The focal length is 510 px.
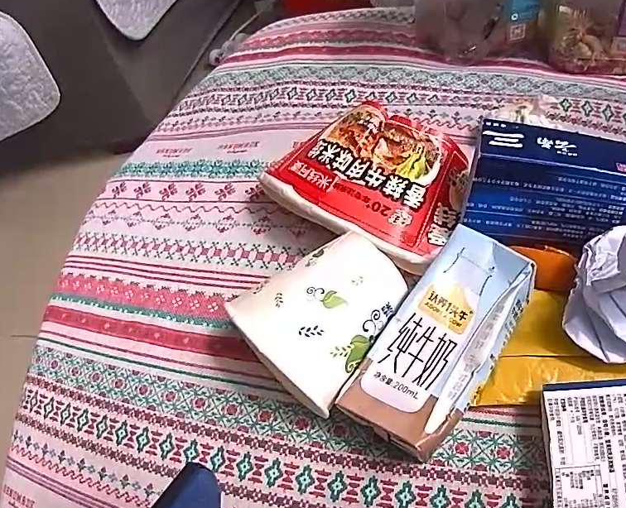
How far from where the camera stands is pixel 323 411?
242 mm

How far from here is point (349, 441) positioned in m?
0.258

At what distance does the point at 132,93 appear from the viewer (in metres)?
0.800

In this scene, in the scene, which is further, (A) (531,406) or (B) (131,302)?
(B) (131,302)

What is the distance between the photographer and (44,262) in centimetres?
82.5

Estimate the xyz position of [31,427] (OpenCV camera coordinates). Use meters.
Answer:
(-0.208, 0.111, 0.308)

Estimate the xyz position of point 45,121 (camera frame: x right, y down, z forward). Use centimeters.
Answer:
(-51.9, -26.2, 85.2)

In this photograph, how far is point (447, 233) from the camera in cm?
30.5

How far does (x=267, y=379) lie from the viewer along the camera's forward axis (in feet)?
0.952

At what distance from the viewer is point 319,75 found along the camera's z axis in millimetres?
451

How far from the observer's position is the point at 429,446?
218 mm

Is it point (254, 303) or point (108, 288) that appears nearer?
point (254, 303)

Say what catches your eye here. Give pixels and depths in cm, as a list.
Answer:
- small blue packet [599, 470]: 19.6 cm
- grey sofa [48, 11]: 65.7 cm
- blue box [557, 184]: 25.8 cm
- paper cup [317, 313]: 25.0 cm
- milk carton [433, 342]: 24.8 cm
- red snack bag [375, 180]: 30.2 cm

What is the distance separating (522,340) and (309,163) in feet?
0.564

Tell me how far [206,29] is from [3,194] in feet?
1.882

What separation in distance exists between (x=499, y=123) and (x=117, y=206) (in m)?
0.312

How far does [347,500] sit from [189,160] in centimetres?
30.6

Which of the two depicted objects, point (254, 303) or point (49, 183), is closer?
point (254, 303)
